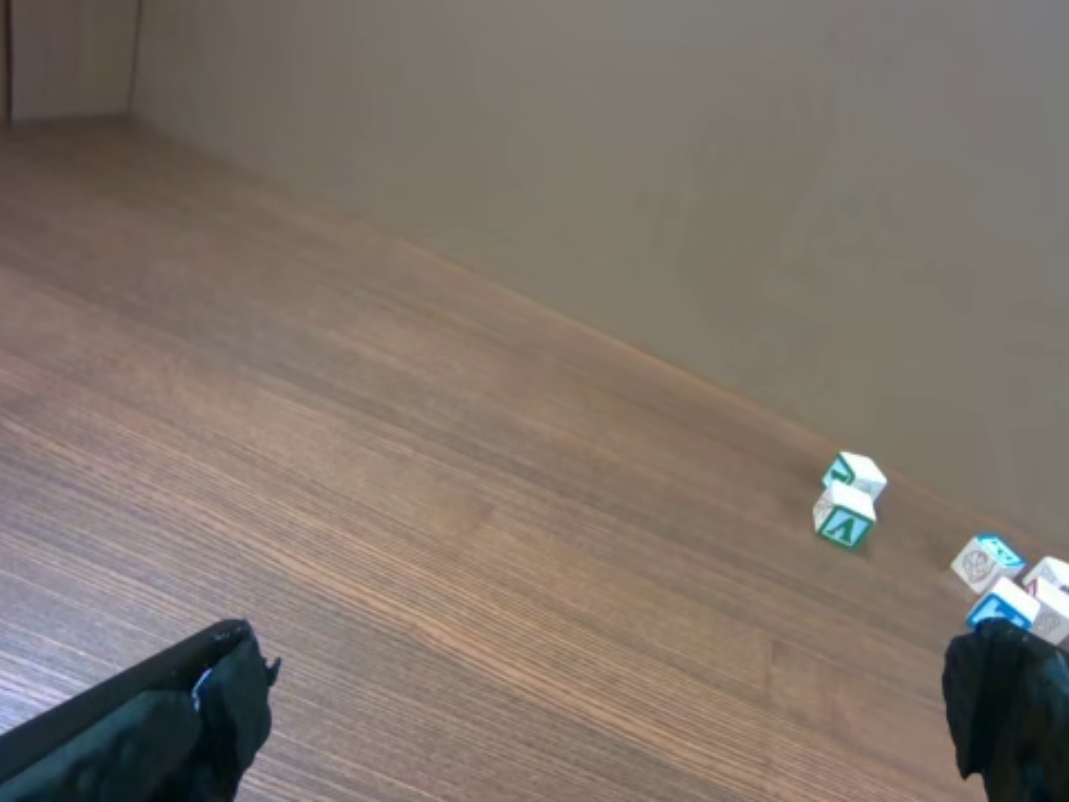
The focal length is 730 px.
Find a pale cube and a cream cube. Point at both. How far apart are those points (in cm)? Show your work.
Pale cube: pixel (1005, 602), depth ≈ 45.7 cm
Cream cube: pixel (847, 504), depth ≈ 48.5 cm
Difference in the image plane ≈ 11.0 cm
Depth difference = 48.5 − 45.7 = 2.8 cm
Distance = √(difference in the image plane² + depth difference²) = √(11.0² + 2.8²) = 11.4 cm
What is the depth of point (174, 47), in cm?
61.0
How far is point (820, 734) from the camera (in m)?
0.341
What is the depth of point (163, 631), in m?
0.258
